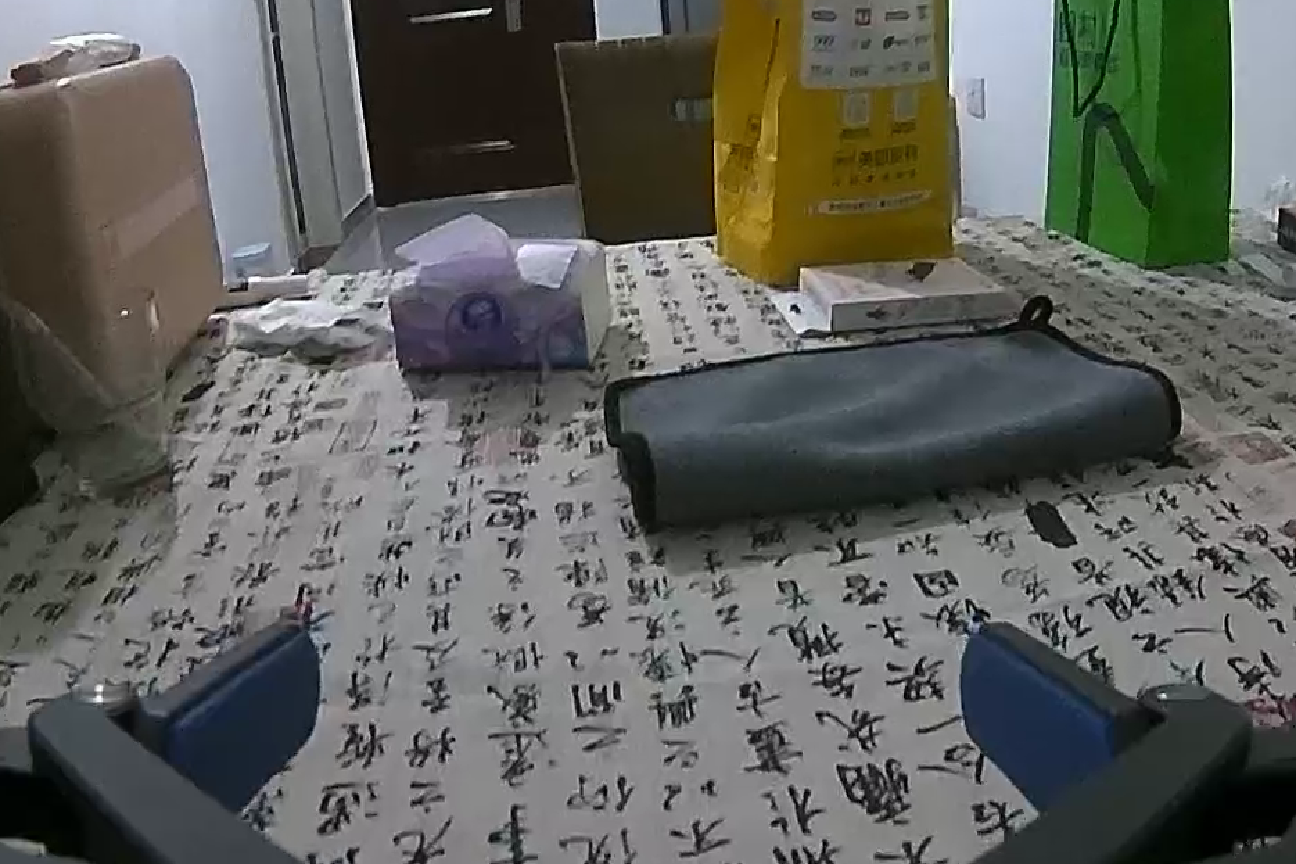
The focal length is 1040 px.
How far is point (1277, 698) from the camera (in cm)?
31.5
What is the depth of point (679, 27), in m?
3.304
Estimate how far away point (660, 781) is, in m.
0.323
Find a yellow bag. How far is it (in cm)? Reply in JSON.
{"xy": [837, 88], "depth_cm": 75.3}
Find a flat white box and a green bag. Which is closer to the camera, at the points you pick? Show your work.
Flat white box: pixel (907, 296), depth ≈ 71.0 cm
Green bag: pixel (1142, 108), depth ≈ 78.3 cm
Compare the depths: 71.0 < 78.3
Closer: flat white box
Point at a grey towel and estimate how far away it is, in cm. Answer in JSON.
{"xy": [893, 420], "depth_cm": 53.1}
